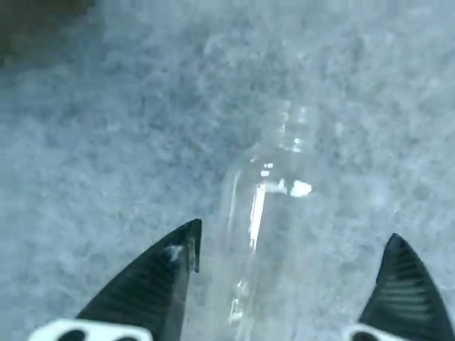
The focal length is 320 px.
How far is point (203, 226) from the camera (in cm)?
14.6
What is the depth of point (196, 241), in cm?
11.6
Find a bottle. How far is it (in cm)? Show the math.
Pixel: (279, 200)
Edges: (220, 217), (330, 233)
Apparent size = sqrt((330 - 220)^2 + (233 - 217)^2) = 111 px
Real size ≈ 5.1 cm
Distance from the camera = focal length * real size / apparent size = 320 * 5.1 / 111 = 14.7 cm
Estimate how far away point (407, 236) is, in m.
0.148
